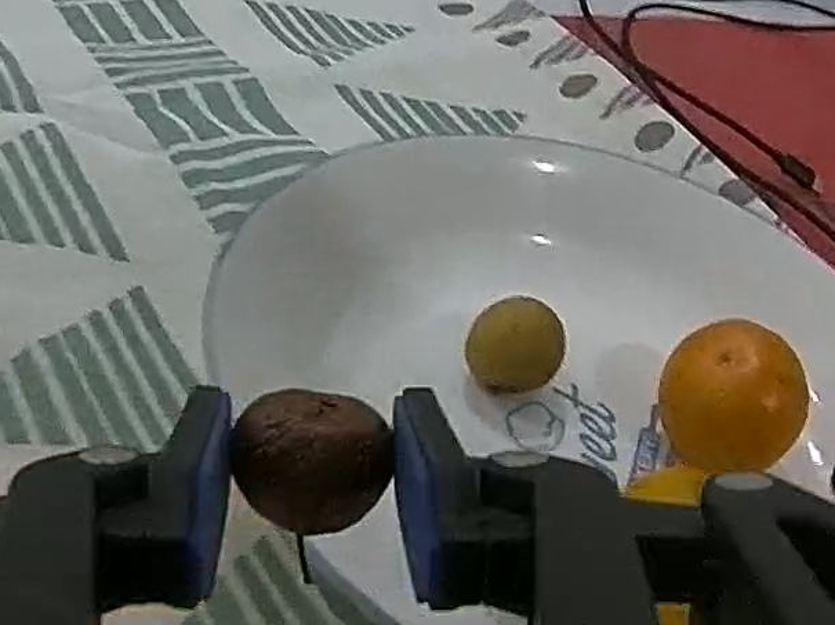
On a slide of this picture viewed from its printed side, which way from the small orange at pixel (730, 384) is the green fruit at pixel (516, 341), right or left?
[A] left [B] right
[A]
If the small orange at pixel (730, 384) were nudged slightly rightward in the image, would it get farther sideways from the green fruit at pixel (516, 341)?
[A] no [B] yes
[B]
